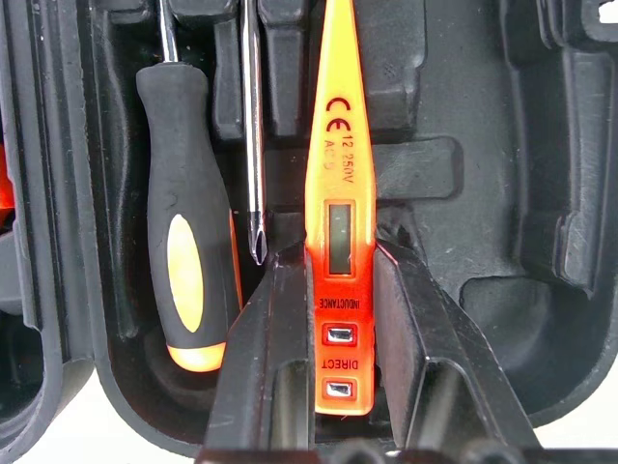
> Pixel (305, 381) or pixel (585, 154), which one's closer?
pixel (305, 381)
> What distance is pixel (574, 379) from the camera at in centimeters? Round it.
10 centimeters
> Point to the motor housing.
not in this picture
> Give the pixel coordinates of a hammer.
hammer not visible
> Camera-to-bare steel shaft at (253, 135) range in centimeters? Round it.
10 centimeters
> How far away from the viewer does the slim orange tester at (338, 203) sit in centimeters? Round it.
9 centimeters
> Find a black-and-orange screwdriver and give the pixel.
(184, 262)
